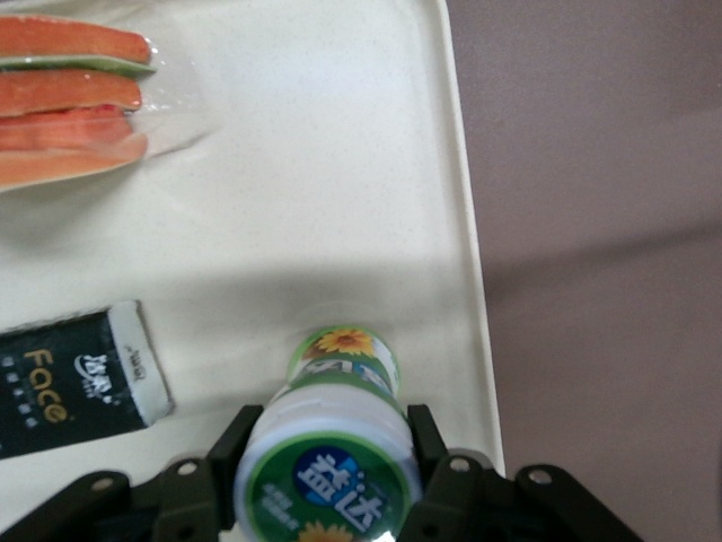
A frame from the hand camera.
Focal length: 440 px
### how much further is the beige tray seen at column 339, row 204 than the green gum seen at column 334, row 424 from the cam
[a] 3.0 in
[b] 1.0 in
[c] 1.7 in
a

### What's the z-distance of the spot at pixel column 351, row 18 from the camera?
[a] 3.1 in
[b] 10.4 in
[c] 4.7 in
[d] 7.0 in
d

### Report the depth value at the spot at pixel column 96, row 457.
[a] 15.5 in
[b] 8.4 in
b

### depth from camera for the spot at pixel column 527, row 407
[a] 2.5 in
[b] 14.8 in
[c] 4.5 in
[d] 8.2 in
d

